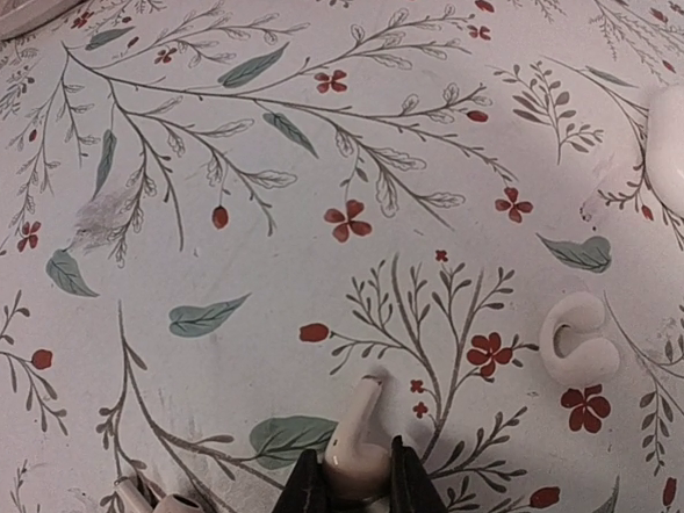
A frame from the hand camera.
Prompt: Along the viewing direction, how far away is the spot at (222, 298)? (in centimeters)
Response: 11.5 centimeters

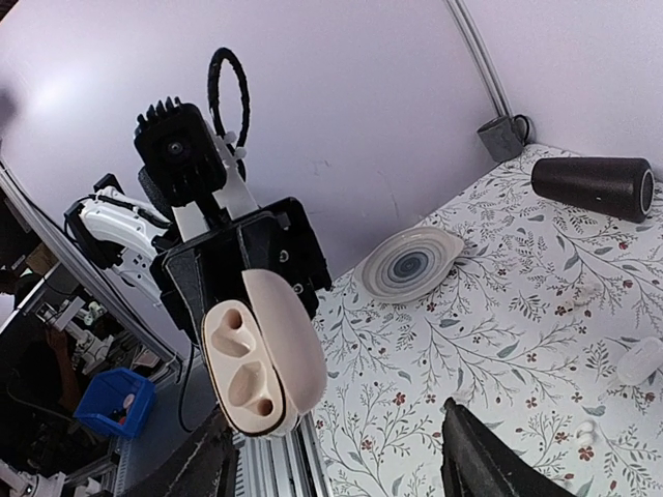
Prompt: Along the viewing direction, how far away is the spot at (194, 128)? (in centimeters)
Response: 15.6 centimeters

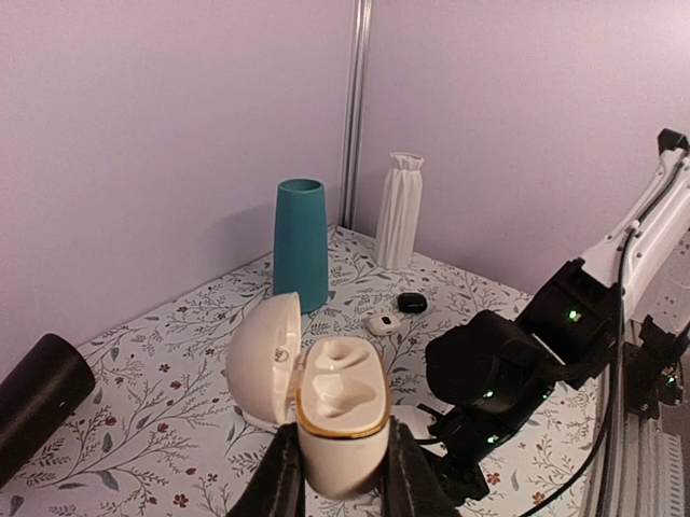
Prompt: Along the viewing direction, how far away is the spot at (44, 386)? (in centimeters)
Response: 31.2 centimeters

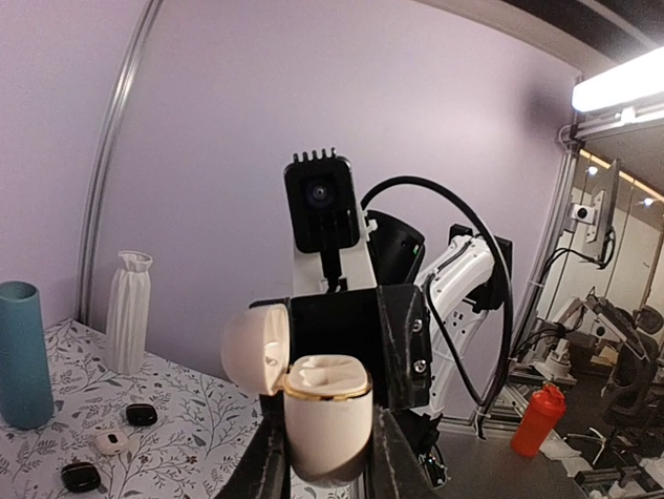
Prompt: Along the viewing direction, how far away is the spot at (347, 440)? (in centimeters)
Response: 7.6 centimeters

